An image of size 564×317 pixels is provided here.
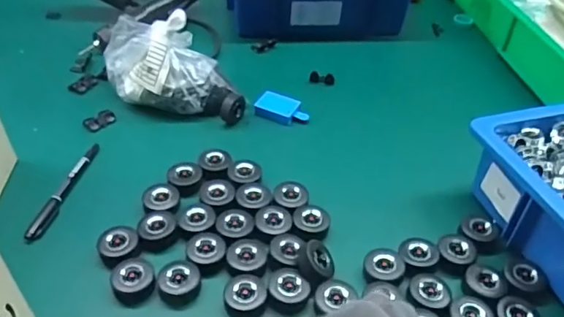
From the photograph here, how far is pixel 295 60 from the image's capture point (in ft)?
2.382

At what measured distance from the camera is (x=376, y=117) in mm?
647

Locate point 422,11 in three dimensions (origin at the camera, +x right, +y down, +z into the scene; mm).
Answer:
(247, -259, 850)

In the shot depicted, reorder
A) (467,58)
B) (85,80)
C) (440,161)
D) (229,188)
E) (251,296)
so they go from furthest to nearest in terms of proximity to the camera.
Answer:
(467,58), (85,80), (440,161), (229,188), (251,296)

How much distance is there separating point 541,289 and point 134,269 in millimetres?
368

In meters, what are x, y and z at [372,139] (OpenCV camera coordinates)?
(0.116, -0.024, 0.619)

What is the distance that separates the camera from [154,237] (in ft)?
1.516

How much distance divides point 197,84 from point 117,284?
27.8 cm

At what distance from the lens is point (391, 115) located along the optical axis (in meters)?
0.653

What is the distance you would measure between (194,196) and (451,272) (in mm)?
265

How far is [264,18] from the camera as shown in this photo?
29.68 inches

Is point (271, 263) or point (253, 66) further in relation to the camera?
point (253, 66)

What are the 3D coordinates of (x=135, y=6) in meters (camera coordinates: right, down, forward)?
(-0.235, -0.243, 0.776)

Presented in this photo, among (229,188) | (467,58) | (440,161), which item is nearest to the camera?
(229,188)

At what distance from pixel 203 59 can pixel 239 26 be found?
16.2 cm

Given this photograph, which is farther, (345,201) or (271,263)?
(345,201)

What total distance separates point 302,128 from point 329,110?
0.053 meters

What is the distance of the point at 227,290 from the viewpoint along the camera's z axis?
1.379ft

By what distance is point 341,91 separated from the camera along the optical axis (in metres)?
0.686

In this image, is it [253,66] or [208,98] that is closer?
[208,98]

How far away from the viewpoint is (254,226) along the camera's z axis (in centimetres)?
47.7

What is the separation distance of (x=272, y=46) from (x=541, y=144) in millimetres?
415

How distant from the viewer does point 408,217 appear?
543mm
